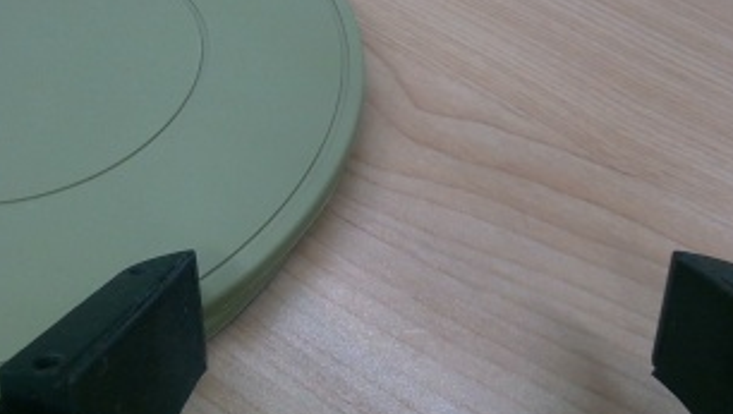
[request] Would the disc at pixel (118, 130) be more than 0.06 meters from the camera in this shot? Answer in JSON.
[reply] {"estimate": true}
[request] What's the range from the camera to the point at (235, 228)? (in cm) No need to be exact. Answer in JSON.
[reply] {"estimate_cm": 11}
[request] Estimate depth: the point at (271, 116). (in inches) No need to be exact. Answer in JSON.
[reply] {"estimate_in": 5}
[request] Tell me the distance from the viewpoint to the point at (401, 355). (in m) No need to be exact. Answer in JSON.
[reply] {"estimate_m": 0.11}
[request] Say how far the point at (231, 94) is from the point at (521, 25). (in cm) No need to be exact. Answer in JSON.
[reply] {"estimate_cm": 10}
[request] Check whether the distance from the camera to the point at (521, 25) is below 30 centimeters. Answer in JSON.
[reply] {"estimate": true}
